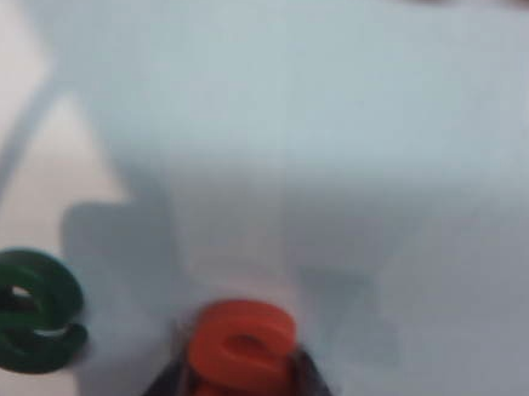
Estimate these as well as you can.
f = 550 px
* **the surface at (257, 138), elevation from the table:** 0 inches.
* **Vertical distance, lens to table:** 3 inches.
